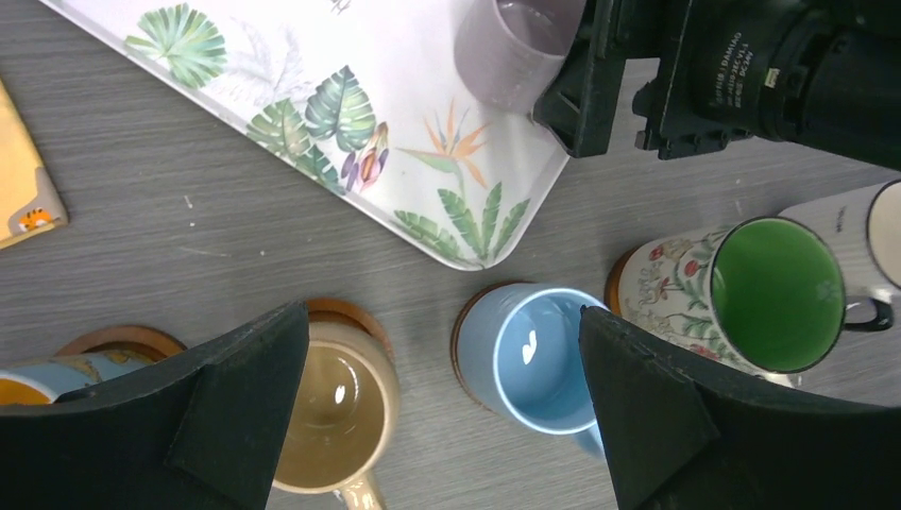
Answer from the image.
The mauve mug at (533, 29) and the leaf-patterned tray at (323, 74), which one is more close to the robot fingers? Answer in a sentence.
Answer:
Of the mauve mug at (533, 29) and the leaf-patterned tray, the fingers are closer to the leaf-patterned tray.
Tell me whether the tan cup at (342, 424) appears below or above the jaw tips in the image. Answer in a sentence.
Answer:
In the image, the tan cup at (342, 424) is below the jaw tips.
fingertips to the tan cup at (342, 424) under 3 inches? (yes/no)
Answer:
no
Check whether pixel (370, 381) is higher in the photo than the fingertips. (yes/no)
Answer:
No.
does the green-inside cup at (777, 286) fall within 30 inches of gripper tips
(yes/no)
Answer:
yes
